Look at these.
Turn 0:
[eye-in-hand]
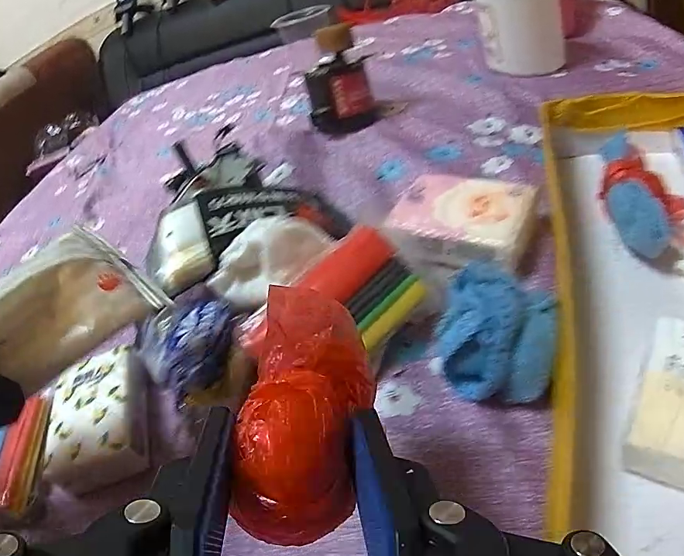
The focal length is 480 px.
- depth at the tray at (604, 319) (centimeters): 19.8
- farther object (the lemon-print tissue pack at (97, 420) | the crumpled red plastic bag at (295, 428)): lemon-print tissue pack
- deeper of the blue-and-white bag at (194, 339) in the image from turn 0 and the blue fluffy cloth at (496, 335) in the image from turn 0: blue-and-white bag
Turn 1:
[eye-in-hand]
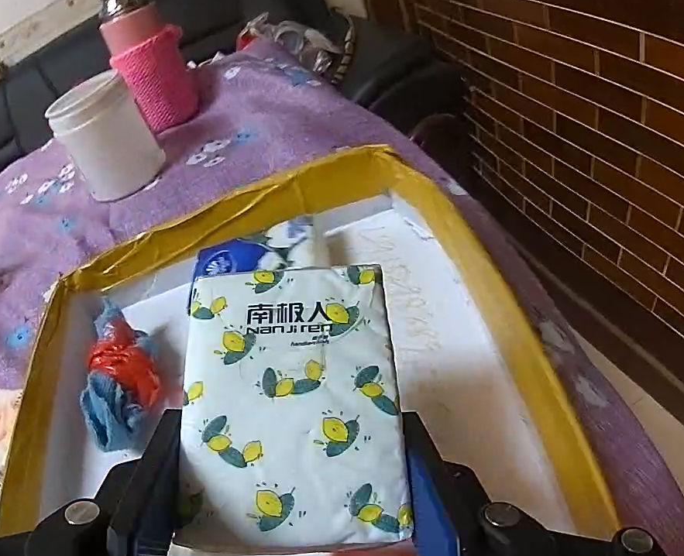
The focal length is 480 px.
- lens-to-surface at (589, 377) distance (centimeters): 18.7
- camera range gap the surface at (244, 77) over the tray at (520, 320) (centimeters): 32.4
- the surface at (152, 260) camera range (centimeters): 27.9
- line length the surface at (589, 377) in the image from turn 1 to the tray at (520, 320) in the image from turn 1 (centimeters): 6.1
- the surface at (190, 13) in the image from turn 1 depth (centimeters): 130.4
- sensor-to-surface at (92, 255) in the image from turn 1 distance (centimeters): 35.1
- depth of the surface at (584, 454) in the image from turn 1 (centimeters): 12.1
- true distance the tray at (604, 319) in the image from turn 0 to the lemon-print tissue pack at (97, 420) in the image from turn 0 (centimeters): 24.6
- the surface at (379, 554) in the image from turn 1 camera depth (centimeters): 13.2
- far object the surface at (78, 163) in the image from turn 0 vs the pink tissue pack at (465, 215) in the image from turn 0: surface at (78, 163) in the image from turn 0
